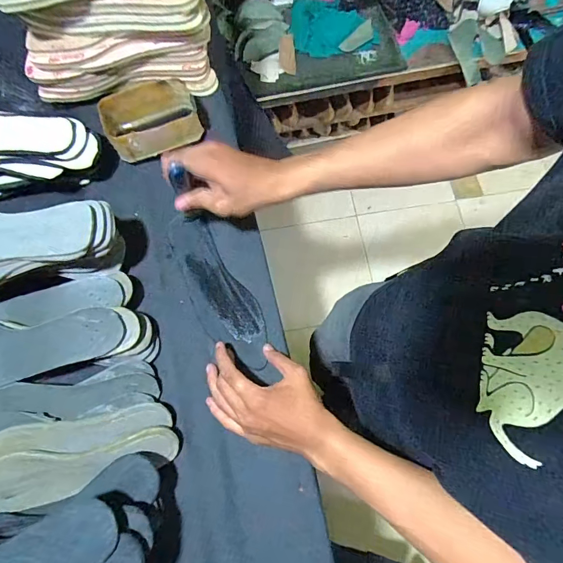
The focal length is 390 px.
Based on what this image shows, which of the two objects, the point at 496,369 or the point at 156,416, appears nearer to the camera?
the point at 496,369

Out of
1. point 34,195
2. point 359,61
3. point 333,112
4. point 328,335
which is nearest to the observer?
point 34,195

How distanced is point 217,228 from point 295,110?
74.2 cm

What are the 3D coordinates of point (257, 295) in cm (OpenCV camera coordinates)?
(-3.2, 1.9, 52.4)

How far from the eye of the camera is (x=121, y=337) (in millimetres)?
452

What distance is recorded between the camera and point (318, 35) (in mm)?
950

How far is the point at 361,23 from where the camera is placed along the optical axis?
97.7 cm

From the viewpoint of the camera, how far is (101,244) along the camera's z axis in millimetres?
426

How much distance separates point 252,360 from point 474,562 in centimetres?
29.3

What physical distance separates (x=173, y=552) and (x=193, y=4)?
0.666 m

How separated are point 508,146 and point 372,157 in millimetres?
127

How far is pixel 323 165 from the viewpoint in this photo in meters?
0.431

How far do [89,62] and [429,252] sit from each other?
135.6 cm

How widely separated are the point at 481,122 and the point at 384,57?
73.4 centimetres

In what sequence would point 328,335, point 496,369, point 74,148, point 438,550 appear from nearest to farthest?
point 496,369, point 438,550, point 74,148, point 328,335

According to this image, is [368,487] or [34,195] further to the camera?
[34,195]

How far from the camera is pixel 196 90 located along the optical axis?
1.965 feet

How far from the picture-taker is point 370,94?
1141 millimetres

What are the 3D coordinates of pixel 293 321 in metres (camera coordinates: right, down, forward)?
(0.044, 0.150, 1.440)

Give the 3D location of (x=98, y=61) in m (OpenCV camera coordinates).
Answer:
(-0.250, -0.302, 0.530)

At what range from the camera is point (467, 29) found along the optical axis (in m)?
0.989

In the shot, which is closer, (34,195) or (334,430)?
(334,430)

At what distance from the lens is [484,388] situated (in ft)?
0.906
